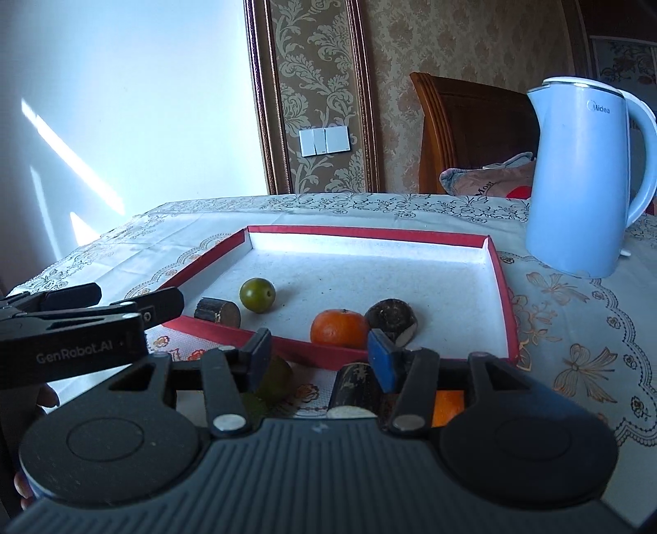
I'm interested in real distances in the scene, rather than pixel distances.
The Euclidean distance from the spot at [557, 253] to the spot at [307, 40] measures 95.5 centimeters.
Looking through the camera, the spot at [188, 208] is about 73.0 centimeters away.
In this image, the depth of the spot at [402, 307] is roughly 23.1 centimeters.
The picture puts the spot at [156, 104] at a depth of 79.2 centimeters.
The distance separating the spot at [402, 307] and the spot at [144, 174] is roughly 95.8 centimeters.
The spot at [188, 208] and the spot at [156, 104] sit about 41.5 centimeters from each other.
